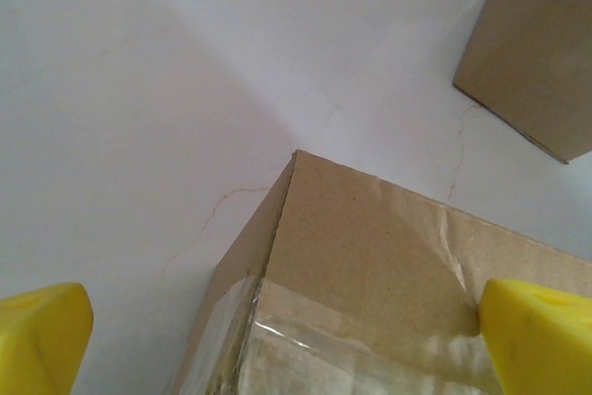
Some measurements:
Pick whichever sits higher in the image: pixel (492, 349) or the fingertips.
The fingertips.
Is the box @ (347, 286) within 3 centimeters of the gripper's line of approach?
Yes.
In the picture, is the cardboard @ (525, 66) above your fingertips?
Yes.
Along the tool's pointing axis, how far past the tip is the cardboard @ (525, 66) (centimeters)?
25.1
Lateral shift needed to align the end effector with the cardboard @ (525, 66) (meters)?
right: 0.202
